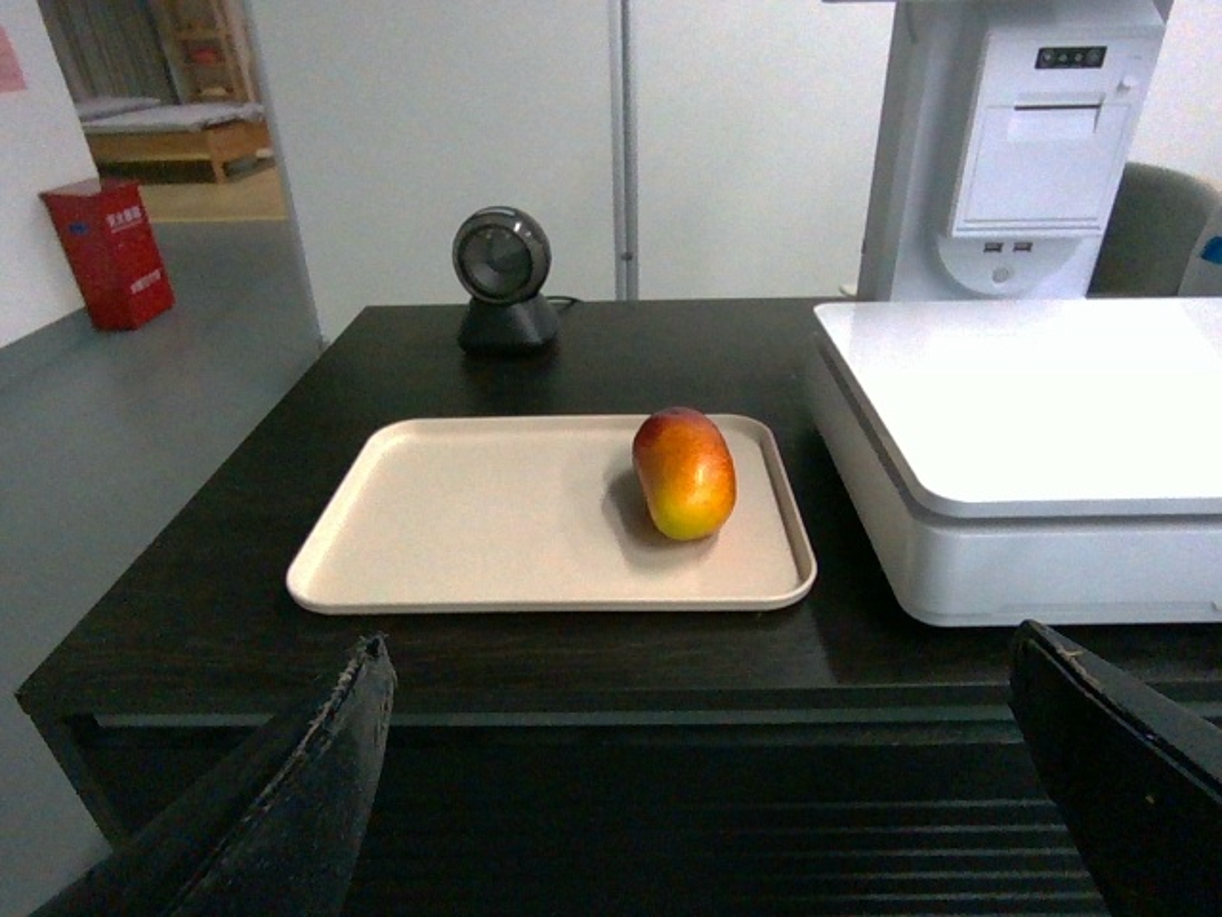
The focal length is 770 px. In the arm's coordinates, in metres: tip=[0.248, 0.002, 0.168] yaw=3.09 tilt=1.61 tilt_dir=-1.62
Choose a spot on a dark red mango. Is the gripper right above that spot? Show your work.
Dark red mango: at (686, 474)
Spot straight below the gripper: below the picture
Gap right in the picture ~ 0.026 m
Gap up in the picture ~ 0.323 m
Picture right, in the arm's axes = (cos(yaw), sin(yaw)) = (cos(3.09), sin(3.09)) = (-0.999, 0.052)
Picture up, in the arm's axes = (-sin(yaw), cos(yaw)) = (-0.052, -0.999)
Move = gap right * picture right + gap up * picture up = 0.026 * (-0.999, 0.052) + 0.323 * (-0.052, -0.999) = (-0.043, -0.321) m
Target = tip + move = (0.248, 0.002) + (-0.043, -0.321) = (0.205, -0.319) m
Length of the move = sqrt((-0.043)**2 + (-0.321)**2) = 0.324 m
Lined up (within 0.02 m)? 0.324 >= 0.02, so no
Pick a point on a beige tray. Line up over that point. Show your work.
Beige tray: at (497, 526)
Spot straight below the gripper: below the picture
Gap right in the picture ~ -0.093 m
Gap up in the picture ~ 0.344 m
Picture right, in the arm's axes = (cos(yaw), sin(yaw)) = (cos(3.09), sin(3.09)) = (-0.999, 0.052)
Picture up, in the arm's axes = (-sin(yaw), cos(yaw)) = (-0.052, -0.999)
Move = gap right * picture right + gap up * picture up = -0.093 * (-0.999, 0.052) + 0.344 * (-0.052, -0.999) = (0.075, -0.348) m
Target = tip + move = (0.248, 0.002) + (0.075, -0.348) = (0.323, -0.346) m
Length of the move = sqrt(0.075**2 + (-0.348)**2) = 0.356 m
Lined up already (within 0.02 m)? 0.356 >= 0.02, so no
